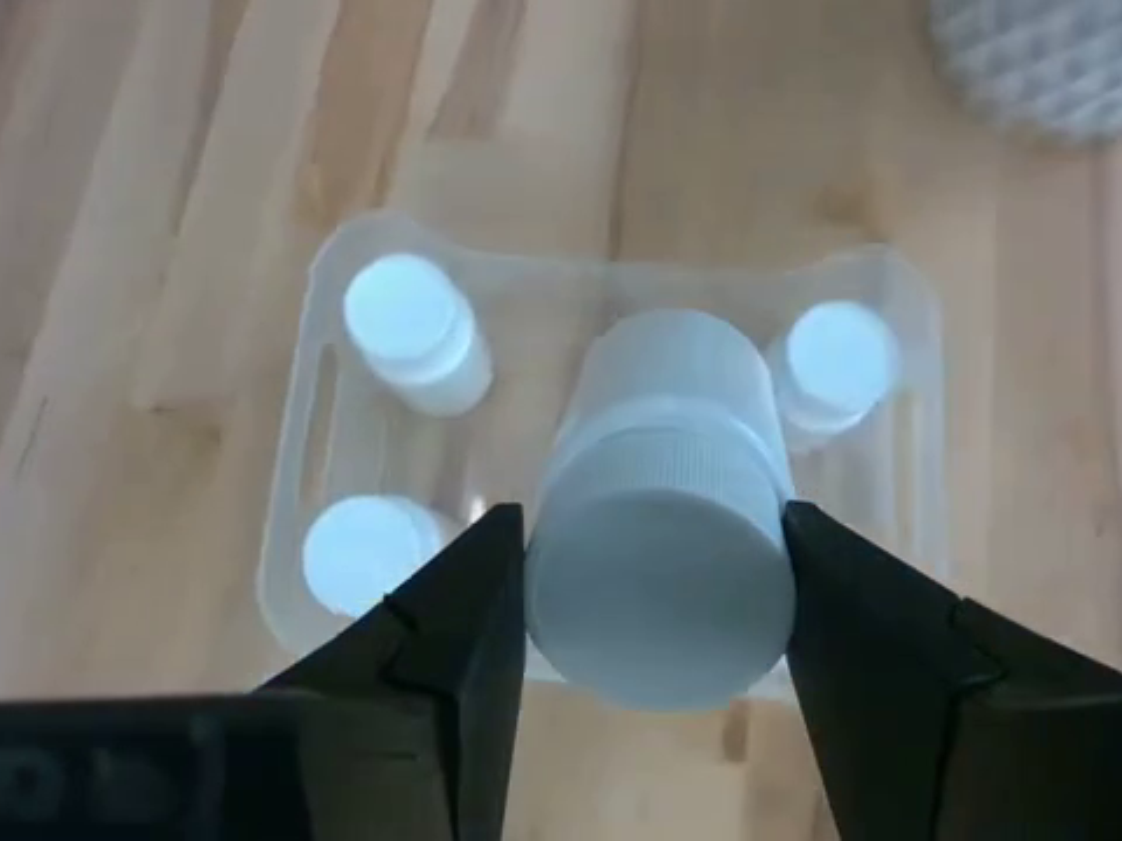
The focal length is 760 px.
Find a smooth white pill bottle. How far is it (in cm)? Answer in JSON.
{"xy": [662, 538], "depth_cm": 9.3}
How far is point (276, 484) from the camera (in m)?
0.304
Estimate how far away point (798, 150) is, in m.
0.341
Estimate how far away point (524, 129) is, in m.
0.342
